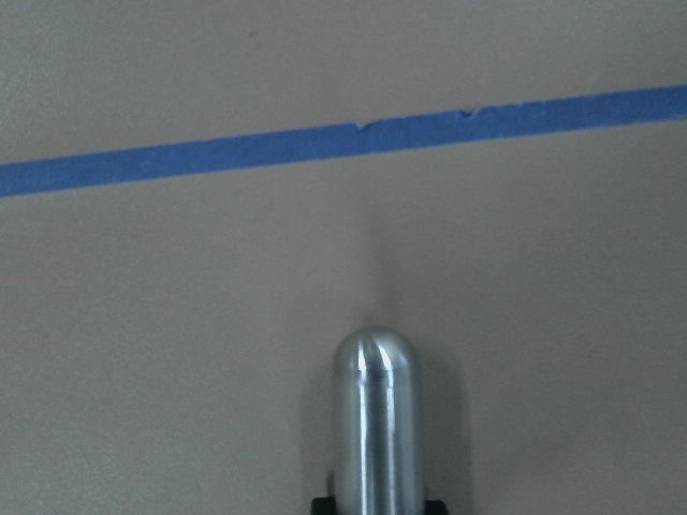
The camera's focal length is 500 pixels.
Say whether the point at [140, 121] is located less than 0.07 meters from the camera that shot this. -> no
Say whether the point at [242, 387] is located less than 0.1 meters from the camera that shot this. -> no
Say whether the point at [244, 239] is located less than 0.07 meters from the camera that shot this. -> no
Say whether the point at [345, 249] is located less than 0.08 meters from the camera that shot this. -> no
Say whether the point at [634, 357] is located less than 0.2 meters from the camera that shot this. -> yes
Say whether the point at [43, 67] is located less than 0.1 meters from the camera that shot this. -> no
